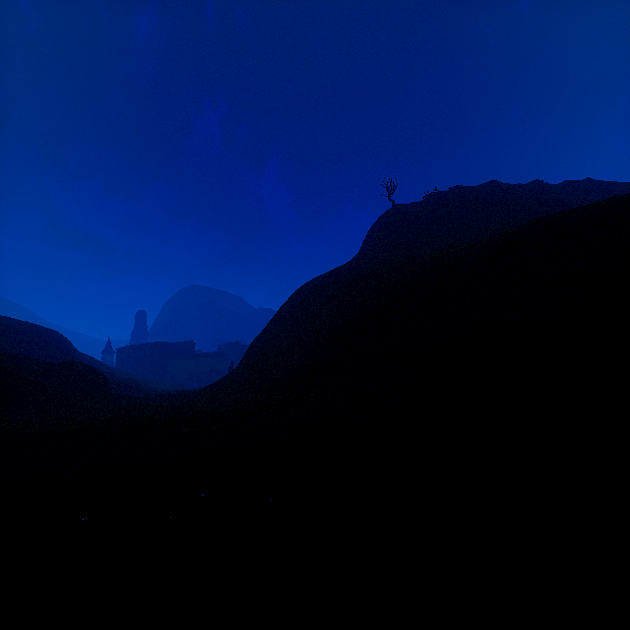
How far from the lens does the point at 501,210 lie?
31.4 metres

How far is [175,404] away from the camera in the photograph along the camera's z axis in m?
20.7

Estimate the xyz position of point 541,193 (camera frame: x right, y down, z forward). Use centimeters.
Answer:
(2415, -1294, 3353)

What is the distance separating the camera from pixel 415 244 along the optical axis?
29.8 metres

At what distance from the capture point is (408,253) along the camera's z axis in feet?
86.8

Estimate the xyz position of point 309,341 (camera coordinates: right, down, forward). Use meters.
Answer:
(-0.36, 1.72, 20.80)

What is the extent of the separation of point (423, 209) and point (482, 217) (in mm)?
6655

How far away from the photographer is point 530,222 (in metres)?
14.5

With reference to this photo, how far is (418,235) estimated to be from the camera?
1253 inches

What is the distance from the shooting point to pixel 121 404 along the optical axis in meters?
21.6

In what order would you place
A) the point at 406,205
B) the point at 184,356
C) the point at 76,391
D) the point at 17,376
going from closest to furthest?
the point at 17,376, the point at 76,391, the point at 406,205, the point at 184,356

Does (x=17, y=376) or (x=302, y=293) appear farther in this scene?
(x=302, y=293)

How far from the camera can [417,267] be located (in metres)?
18.2

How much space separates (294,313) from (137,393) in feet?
76.3

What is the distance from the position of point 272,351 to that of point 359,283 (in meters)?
8.92

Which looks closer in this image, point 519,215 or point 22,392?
point 22,392

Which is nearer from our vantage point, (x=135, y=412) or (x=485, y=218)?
(x=135, y=412)

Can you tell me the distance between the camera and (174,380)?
77.5 meters

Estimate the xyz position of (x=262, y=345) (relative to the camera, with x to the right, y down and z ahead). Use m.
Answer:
(-4.68, 2.67, 28.02)

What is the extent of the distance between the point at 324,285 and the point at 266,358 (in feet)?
28.7

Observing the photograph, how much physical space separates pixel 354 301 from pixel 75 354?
42104 mm

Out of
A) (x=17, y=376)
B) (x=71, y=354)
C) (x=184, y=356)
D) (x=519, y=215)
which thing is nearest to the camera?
(x=17, y=376)

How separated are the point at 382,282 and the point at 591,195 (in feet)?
105
